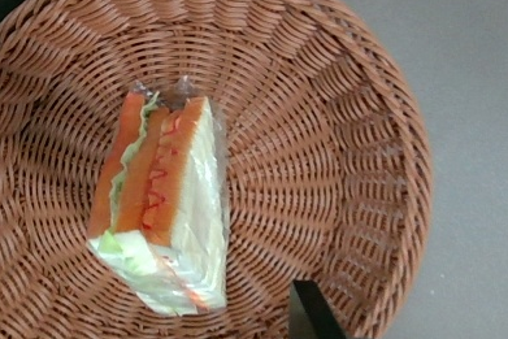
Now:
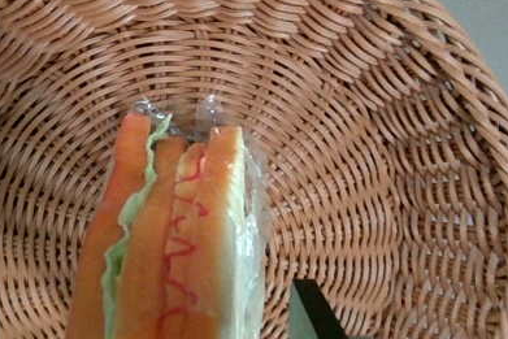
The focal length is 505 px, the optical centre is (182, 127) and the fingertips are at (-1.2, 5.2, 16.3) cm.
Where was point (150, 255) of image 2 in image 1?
[139, 179]
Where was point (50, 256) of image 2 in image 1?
[83, 199]
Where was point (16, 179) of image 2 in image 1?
[55, 146]
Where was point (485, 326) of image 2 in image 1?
[397, 229]
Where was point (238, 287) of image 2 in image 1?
[194, 195]
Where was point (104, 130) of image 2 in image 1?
[114, 106]
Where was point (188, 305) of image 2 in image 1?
[159, 203]
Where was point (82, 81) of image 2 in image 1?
[96, 73]
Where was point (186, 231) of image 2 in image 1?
[163, 164]
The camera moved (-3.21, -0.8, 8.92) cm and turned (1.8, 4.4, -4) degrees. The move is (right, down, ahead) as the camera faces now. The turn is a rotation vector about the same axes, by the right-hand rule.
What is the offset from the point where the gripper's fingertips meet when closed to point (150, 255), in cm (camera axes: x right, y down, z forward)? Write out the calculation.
Same point in image 1: (139, 179)
Lens distortion: small
With the camera's turn undone = (139, 179) rotated by (-1.8, -4.4, 4) degrees = (95, 191)
Parallax in y = 191 - 255 = -64 px
Pixels from centre = 191 - 127 = 64 px
Depth = (focal length · move down - pixels from centre · move ahead) / parallax = (505 · (-0.8) - 64 · 8.92) / (-64) = (-404 - 570.88) / (-64) = -974.88 / (-64) = 15.2 cm
Right of the camera = (x - centre x) · depth / focal length = (150 - 182) · 15.2 / 505 = -1.0 cm
Down from the camera = (y - centre y) · depth / focal length = (255 - 127) · 15.2 / 505 = 3.9 cm
From the fingertips = (right, down, depth) - fingertips = (-1.0, 3.9, 15.2) - (-1.2, 5.2, 16.3) = (0.2, -1.3, -1.1) cm
Between the fingers? maybe
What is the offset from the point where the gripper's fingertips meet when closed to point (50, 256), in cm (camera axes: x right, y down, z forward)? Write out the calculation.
Same point in image 1: (83, 199)
Lens distortion: small
With the camera's turn undone = (83, 199) rotated by (-1.8, -4.4, 4) degrees = (36, 208)
Parallax in y = 208 - 256 = -48 px
Pixels from centre = 208 - 127 = 81 px
Depth = (focal length · move down - pixels from centre · move ahead) / parallax = (505 · (-0.8) - 81 · 8.92) / (-48) = (-404 - 722.52) / (-48) = -1126.52 / (-48) = 23.5 cm
Right of the camera = (x - centre x) · depth / focal length = (50 - 182) · 23.5 / 505 = -6.1 cm
Down from the camera = (y - centre y) · depth / focal length = (256 - 127) · 23.5 / 505 = 6.0 cm
From the fingertips = (right, down, depth) - fingertips = (-6.1, 6.0, 23.5) - (-1.2, 5.2, 16.3) = (-4.9, 0.8, 7.2) cm
Between the fingers? no
